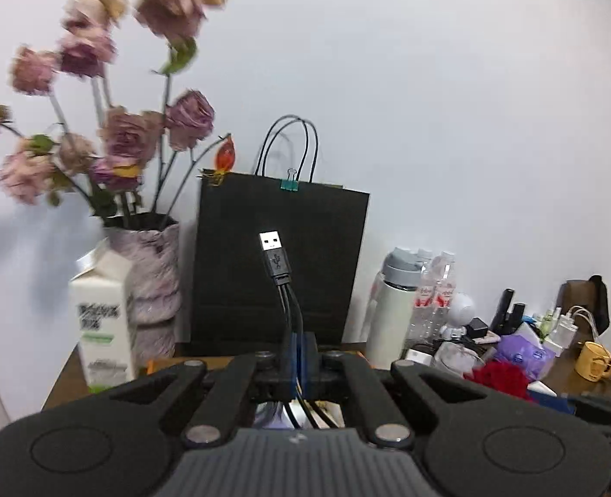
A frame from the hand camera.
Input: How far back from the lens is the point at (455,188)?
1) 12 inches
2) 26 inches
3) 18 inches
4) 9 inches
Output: 2
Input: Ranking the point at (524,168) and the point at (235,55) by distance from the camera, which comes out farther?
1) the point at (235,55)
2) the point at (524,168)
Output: 2
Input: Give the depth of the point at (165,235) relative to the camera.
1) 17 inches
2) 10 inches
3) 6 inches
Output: 1
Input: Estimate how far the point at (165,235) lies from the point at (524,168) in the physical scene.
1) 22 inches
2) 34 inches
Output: 2
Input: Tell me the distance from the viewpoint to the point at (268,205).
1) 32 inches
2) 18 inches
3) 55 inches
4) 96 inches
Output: 2
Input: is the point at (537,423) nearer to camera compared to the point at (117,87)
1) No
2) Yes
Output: 2
